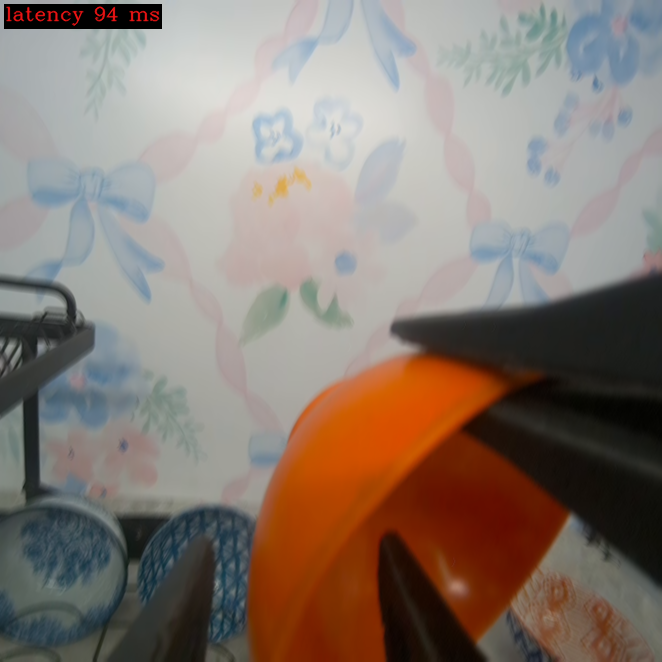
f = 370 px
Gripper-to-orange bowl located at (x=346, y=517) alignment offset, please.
Move the gripper 0.9 cm right and 3.3 cm up.
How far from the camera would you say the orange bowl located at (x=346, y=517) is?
Approximately 6.5 cm.
